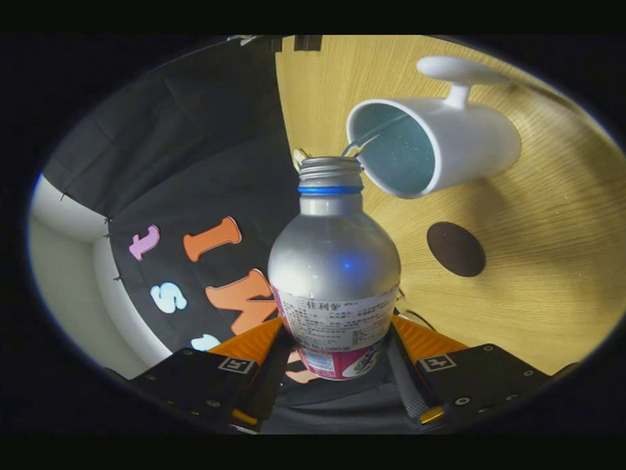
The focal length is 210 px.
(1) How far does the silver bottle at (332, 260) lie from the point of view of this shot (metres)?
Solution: 0.074 m
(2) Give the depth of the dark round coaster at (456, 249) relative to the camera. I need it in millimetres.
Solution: 180 mm
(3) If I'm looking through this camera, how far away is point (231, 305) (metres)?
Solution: 0.676 m
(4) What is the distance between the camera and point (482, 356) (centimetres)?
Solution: 5.0 cm
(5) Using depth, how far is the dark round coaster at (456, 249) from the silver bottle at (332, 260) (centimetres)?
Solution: 17.3 cm
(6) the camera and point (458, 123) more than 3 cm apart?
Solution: yes
